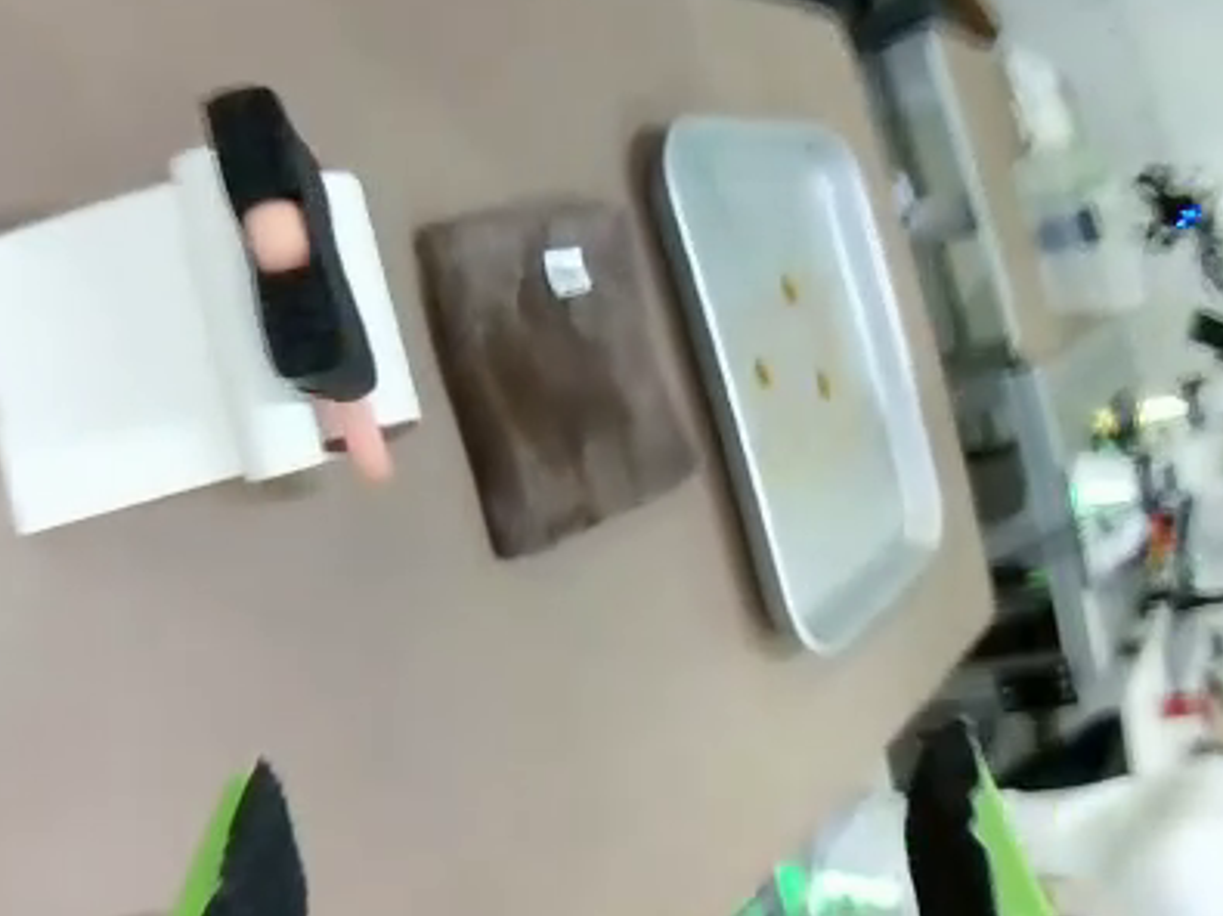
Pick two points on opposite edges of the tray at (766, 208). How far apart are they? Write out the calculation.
Actual size ≈ 35.7 cm
Edges: (739, 123), (877, 614)
Size in the image = sqrt((877 - 739)^2 + (614 - 123)^2) = 510 px
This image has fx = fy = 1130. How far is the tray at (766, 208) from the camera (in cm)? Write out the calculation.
Distance = focal length * actual size / size in the image = 1130 * 35.7 / 510 = 79.1 cm
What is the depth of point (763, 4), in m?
0.88
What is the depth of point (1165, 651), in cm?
205.4
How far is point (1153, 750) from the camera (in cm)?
179.5
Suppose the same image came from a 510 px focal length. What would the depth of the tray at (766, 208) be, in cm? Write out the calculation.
Distance = focal length * actual size / size in the image = 510 * 35.7 / 510 = 35.7 cm
